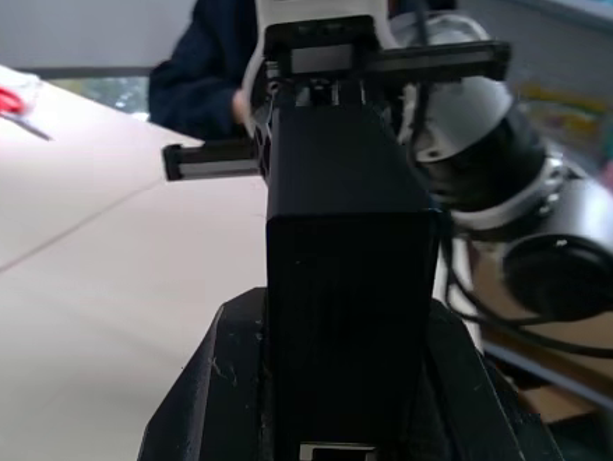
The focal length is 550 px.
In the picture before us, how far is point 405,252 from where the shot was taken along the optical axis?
6.7 cm

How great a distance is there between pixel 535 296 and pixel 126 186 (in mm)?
420

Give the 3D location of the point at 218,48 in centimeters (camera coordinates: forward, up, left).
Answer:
(93.7, 30.8, 15.0)

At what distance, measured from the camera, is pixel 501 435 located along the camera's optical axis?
62 millimetres

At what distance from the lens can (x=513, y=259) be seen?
31.4 centimetres

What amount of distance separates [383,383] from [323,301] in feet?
0.047

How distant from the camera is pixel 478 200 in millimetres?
299

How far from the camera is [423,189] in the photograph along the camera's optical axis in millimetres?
71

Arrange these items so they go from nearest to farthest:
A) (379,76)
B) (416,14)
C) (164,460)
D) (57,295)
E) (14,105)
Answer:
(164,460)
(379,76)
(416,14)
(57,295)
(14,105)

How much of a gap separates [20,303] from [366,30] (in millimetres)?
299

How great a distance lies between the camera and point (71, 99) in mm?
764

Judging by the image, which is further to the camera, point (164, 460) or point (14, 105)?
point (14, 105)

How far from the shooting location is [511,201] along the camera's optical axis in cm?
30.0

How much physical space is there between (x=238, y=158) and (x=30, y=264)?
0.910ft

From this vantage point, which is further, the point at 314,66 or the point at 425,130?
the point at 425,130

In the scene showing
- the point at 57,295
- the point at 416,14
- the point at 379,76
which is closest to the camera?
the point at 379,76

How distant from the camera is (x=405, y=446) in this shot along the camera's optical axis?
0.076 meters

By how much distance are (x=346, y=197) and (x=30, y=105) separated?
0.736 metres

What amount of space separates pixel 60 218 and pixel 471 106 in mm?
363

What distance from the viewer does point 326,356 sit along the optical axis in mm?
71

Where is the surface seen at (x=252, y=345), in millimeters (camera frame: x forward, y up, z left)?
(73, -16, 7)

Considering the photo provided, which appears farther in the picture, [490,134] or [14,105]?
[14,105]

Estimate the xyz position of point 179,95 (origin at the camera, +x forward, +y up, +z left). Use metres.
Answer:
(0.898, 0.220, 0.208)
